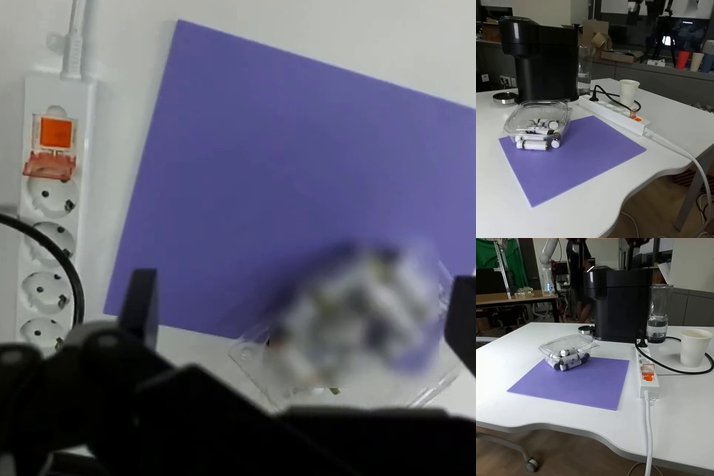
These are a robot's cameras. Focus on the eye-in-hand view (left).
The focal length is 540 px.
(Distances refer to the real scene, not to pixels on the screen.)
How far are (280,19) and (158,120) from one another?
123mm

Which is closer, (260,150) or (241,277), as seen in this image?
(260,150)

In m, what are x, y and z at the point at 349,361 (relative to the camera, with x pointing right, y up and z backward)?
(0.105, -0.117, -0.522)

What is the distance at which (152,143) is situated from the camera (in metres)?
0.441

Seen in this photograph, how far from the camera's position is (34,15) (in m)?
0.388

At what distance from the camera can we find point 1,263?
1.491ft

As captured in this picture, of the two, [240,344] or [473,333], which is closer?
[473,333]

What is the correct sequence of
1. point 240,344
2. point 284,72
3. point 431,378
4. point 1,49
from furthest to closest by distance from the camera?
point 431,378 > point 240,344 > point 284,72 > point 1,49

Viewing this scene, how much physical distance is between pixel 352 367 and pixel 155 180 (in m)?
0.258

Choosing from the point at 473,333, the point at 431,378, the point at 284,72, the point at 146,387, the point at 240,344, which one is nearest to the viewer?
the point at 146,387

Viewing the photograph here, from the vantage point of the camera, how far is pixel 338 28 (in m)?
0.431

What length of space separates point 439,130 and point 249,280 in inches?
8.29

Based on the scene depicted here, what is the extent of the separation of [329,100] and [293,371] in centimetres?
24.9

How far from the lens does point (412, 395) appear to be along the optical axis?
1.910 feet

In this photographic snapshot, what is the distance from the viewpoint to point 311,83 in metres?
0.444

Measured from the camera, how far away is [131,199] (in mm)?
457

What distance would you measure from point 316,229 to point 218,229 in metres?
0.089

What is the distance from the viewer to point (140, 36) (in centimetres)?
41.0

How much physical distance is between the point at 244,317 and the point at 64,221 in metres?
0.196

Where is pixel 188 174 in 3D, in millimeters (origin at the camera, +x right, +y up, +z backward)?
(-42, 54, -456)

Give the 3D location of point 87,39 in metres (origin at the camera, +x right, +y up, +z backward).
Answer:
(-0.114, 0.151, -0.404)

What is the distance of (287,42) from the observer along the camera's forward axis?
0.429 metres

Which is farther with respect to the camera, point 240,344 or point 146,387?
point 240,344
